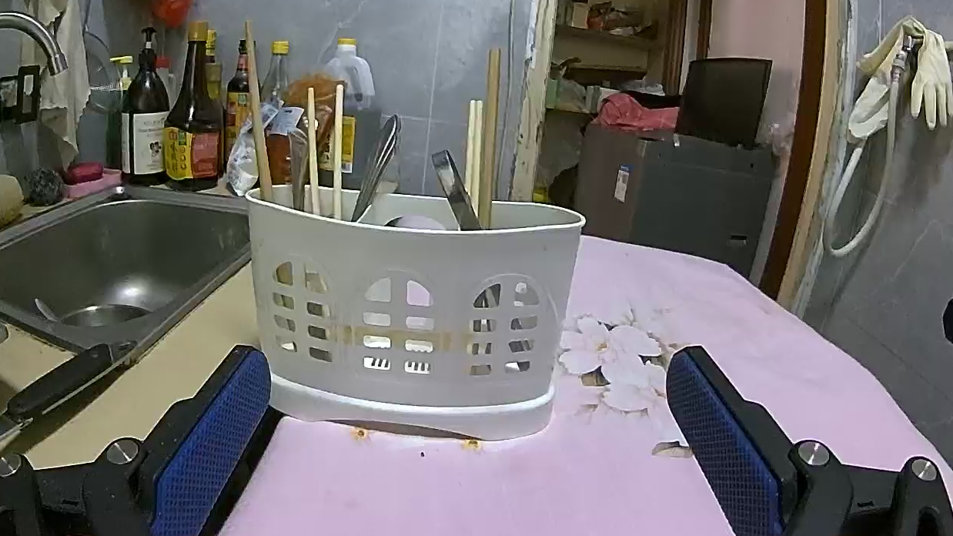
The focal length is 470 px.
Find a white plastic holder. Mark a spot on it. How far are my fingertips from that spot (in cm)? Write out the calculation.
Where the fingertips would meet: at (463, 339), depth ≈ 13.1 cm
White plastic holder: at (429, 329), depth ≈ 23.6 cm
Forward = object depth - fingertip depth = 23.6 - 13.1 = 10.5 cm
Right of the fingertips ≈ -1.7 cm
Down from the fingertips ≈ 2.3 cm
Distance = √(forward² + right² + down²) = √(10.5² + (-1.7)² + 2.3²) = 10.9 cm
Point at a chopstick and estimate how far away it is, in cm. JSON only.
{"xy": [266, 177], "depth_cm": 26.3}
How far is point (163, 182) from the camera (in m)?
0.680
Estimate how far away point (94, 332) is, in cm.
26.2
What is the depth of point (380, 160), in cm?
28.3
